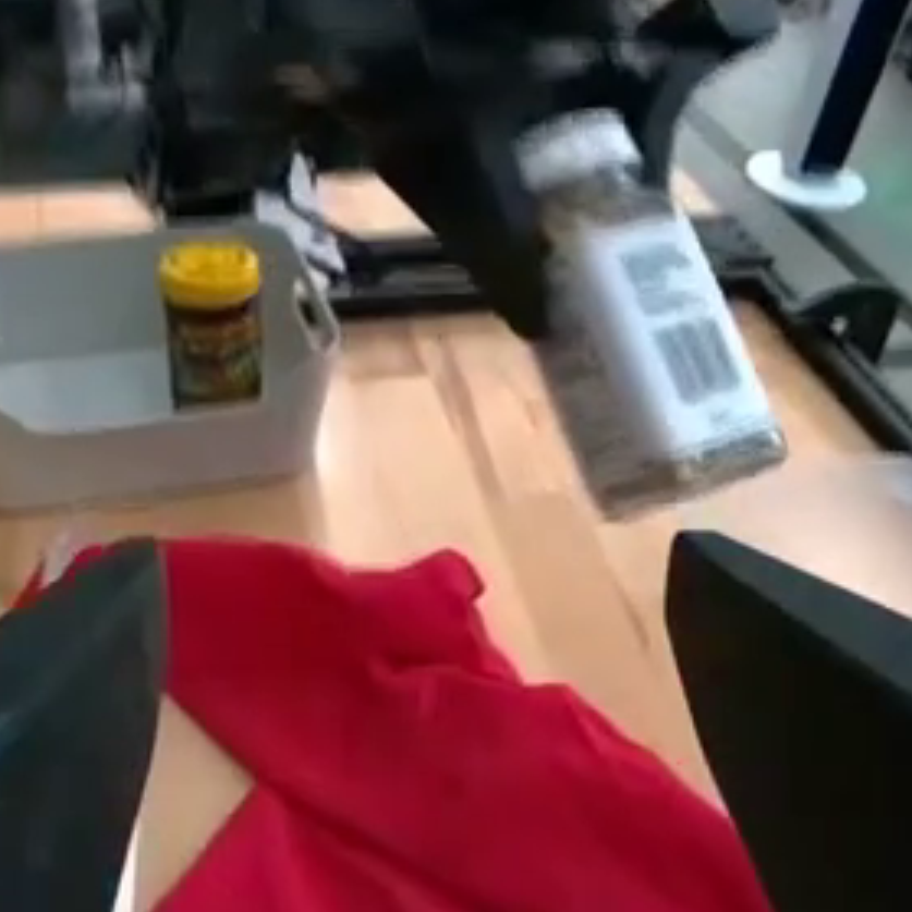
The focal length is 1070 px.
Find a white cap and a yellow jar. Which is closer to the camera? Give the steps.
White cap: at (583, 145), depth ≈ 29.4 cm
Yellow jar: at (204, 266), depth ≈ 51.4 cm
Compare the depths: 29.4 < 51.4
Closer: white cap
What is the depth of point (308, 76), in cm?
27.4
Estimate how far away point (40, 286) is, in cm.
58.5
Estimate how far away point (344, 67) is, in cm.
26.8
